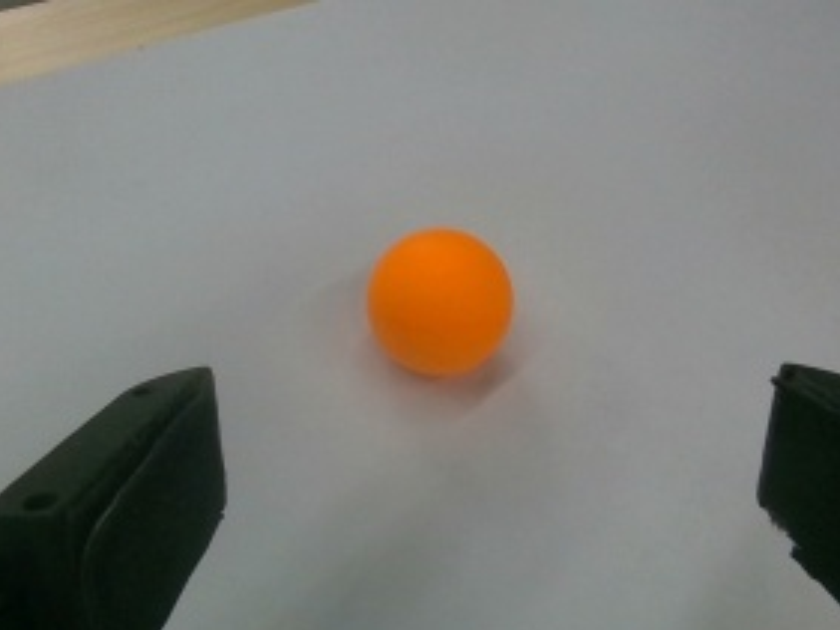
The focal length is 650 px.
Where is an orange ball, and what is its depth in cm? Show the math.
Position in the image: (437, 291)
Endpoints: (388, 250), (492, 354)
Span in pixels = √((492 - 388)² + (354 - 250)²) = 147 px
Actual span ≈ 3.9 cm
Depth = focal length × actual span / span in pixels = 650 × 3.9 / 147 = 17.2 cm
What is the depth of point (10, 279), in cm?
19.3
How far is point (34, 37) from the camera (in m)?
0.305
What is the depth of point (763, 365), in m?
0.204
